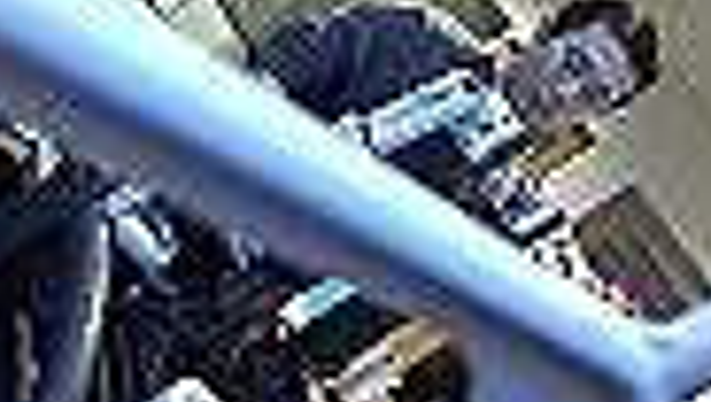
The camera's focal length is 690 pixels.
What's the depth of the spot at (x=336, y=336) in this frame?

109.3 centimetres

Depth reading at the spot at (x=637, y=119)?

372.6 centimetres

Estimate the real-world distance between the spot at (x=336, y=336) and the spot at (x=220, y=328).

19.5 centimetres

Tell me how far into the scene the spot at (x=220, y=328) sits, measured from the camera.

98.1 centimetres

